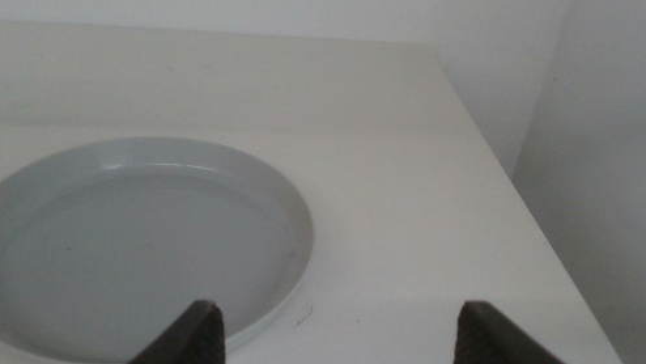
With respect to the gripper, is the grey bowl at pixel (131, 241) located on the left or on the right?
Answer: left
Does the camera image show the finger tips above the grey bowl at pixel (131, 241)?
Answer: nope
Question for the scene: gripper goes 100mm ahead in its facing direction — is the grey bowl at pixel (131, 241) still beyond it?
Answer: yep
